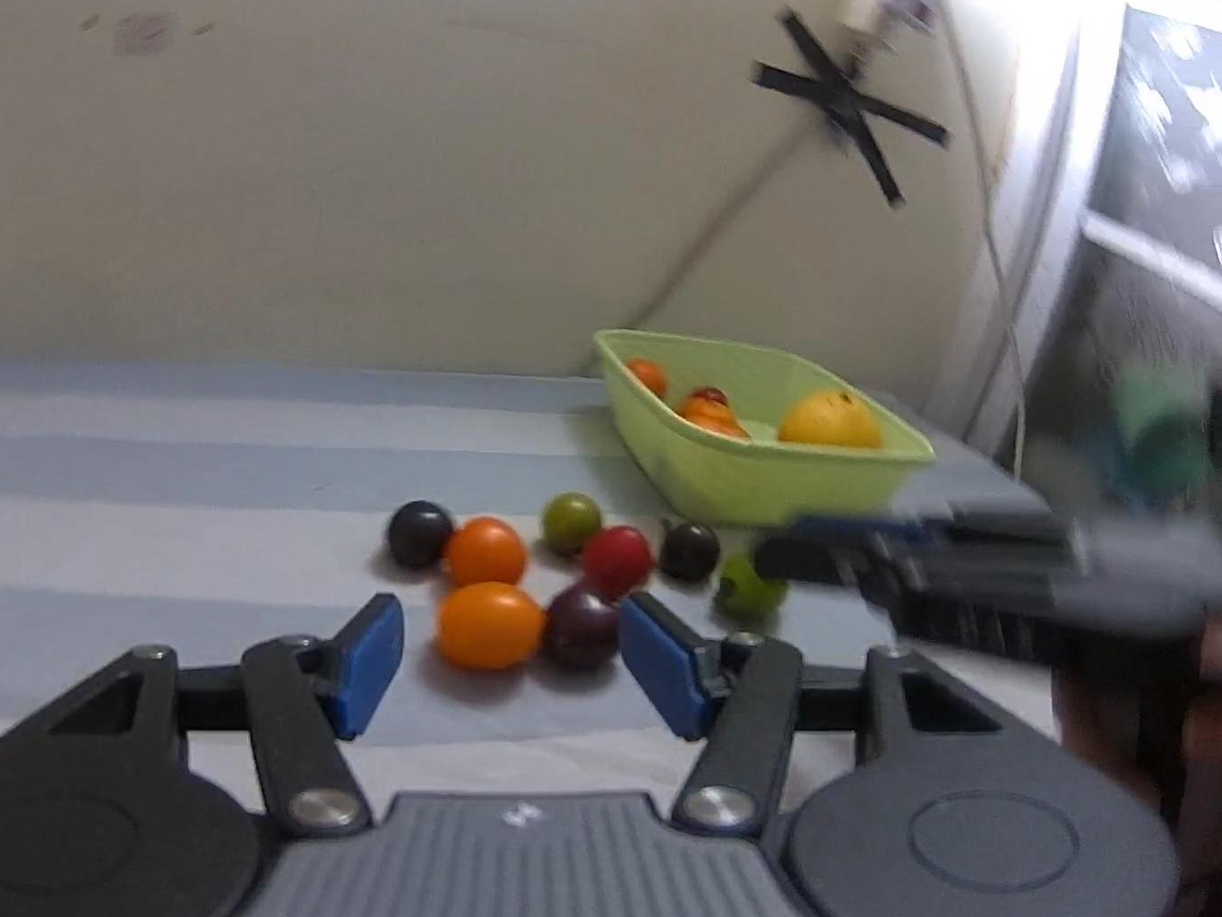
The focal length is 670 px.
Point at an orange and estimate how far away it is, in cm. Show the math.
Position in the image: (487, 623)
Edge pixels: (436, 626), (545, 626)
Apparent size = 545 - 436 = 109 px
True size ~ 3.4 cm
Distance = focal length * true size / apparent size = 670 * 3.4 / 109 = 20.9 cm
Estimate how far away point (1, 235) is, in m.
0.313
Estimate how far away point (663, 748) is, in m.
0.192
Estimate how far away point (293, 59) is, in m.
0.326
